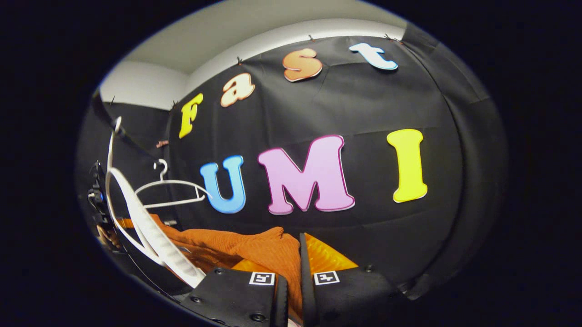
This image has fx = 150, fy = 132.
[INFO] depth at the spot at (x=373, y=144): 43.7 cm
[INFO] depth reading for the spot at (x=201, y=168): 70.6 cm
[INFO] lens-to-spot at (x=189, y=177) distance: 74.8 cm
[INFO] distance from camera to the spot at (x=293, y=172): 52.9 cm
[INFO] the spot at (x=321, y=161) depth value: 49.3 cm
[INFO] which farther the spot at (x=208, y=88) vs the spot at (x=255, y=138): The spot at (x=208, y=88)
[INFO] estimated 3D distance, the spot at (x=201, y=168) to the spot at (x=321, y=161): 64.9 cm
